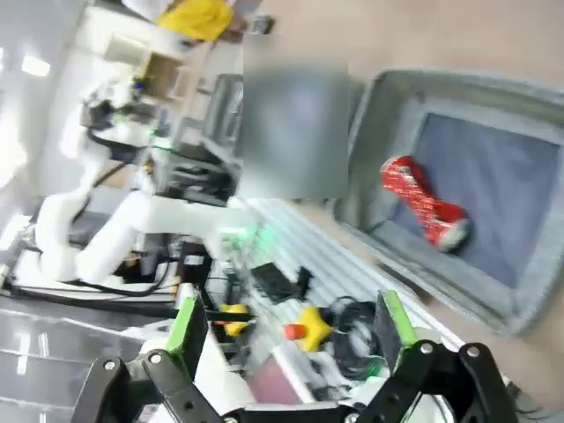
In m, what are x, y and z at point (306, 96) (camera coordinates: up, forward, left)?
(0.249, 0.615, -0.048)

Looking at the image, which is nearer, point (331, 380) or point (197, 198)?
point (331, 380)

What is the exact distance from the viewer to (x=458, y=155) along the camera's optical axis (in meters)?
0.350

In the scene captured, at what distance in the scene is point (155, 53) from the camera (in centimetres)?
214.8

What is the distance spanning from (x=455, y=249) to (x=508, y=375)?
162 millimetres

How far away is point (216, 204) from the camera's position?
2543 mm

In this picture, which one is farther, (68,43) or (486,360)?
(68,43)

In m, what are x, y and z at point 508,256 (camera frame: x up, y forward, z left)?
(-0.039, 0.279, -0.240)

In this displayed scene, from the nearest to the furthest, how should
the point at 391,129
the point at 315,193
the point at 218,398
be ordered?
the point at 218,398, the point at 391,129, the point at 315,193

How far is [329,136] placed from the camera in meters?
0.465

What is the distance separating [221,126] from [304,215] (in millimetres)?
531

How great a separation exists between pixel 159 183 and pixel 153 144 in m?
0.343

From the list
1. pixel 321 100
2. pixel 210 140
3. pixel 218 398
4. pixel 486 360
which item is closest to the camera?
pixel 486 360

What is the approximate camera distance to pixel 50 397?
1798 mm

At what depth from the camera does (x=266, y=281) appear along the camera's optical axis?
0.759 m

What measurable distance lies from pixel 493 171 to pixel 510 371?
0.224 meters

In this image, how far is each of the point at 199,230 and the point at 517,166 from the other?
902 millimetres

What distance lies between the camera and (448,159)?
36.2 centimetres

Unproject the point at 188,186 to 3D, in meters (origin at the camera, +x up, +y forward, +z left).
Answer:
(0.268, 2.528, 0.767)

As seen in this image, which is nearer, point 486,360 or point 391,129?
point 486,360

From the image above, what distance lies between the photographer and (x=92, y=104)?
0.808 m

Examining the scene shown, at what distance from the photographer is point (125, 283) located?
2829 mm

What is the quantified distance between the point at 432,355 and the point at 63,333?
127.39 inches
